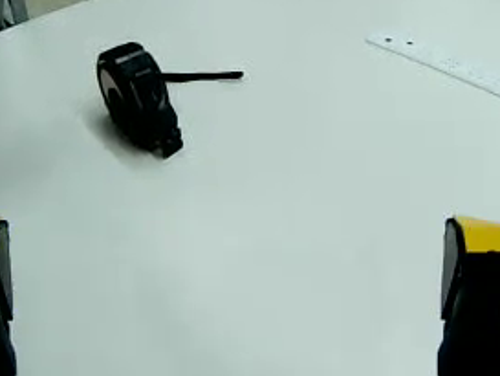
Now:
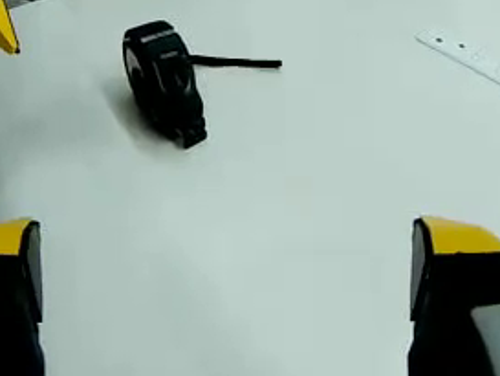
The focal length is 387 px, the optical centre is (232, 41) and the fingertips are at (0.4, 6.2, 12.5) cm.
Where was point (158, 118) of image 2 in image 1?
[136, 133]
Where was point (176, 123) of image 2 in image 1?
[155, 136]
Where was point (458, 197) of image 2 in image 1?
[426, 185]
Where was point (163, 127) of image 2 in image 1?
[142, 141]
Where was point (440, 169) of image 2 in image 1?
[405, 161]
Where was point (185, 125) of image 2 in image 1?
[164, 137]
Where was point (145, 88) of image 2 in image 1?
[122, 107]
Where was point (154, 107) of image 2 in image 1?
[131, 123]
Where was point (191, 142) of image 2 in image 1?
[169, 152]
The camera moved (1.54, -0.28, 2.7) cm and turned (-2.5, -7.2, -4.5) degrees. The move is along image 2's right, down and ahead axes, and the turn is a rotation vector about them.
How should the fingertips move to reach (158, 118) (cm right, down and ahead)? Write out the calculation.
In image 1: (136, 133)
Lens distortion: too large to triangulate
Depth by eye ≈ 33.5 cm
Right of the camera ≈ -6.6 cm
Down from the camera ≈ 6.8 cm
From the fingertips = (right, down, depth) − fingertips = (-6.6, 6.8, 33.5) − (0.4, 6.2, 12.5) = (-7.0, 0.6, 21.0) cm
Would the fingertips close on that exact spot? no
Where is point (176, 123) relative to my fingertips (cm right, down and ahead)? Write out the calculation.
In image 1: (155, 136)
Lens distortion: too large to triangulate
Depth by eye ≈ 33.1 cm
Right of the camera ≈ -4.9 cm
Down from the camera ≈ 7.2 cm
From the fingertips = (right, down, depth) − fingertips = (-4.9, 7.2, 33.1) − (0.4, 6.2, 12.5) = (-5.3, 1.0, 20.6) cm
Would the fingertips close on that exact spot? no
